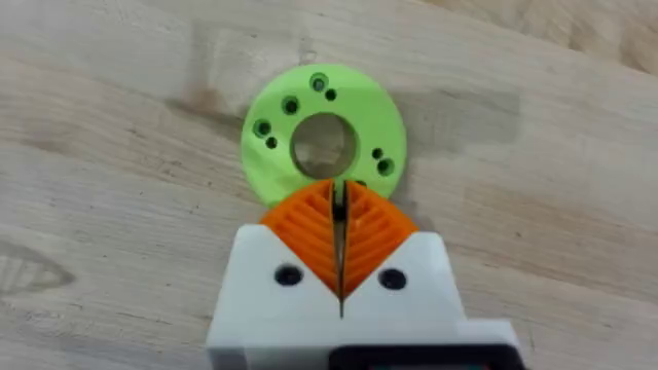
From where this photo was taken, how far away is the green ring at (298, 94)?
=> 0.195m
